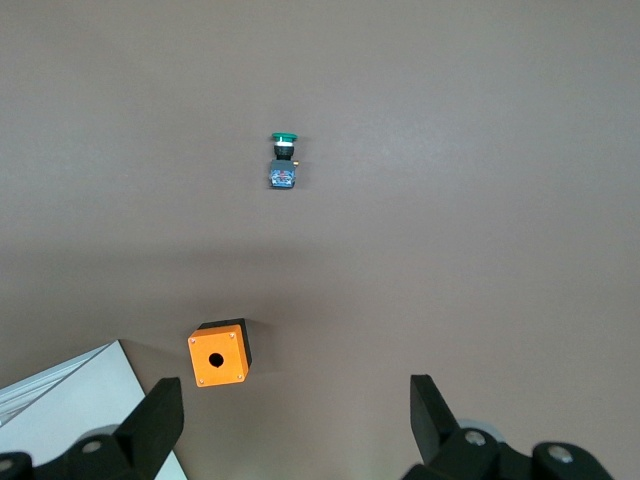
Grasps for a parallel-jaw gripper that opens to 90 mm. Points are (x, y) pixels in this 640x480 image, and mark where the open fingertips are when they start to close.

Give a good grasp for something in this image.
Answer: [[266, 160], [304, 162]]

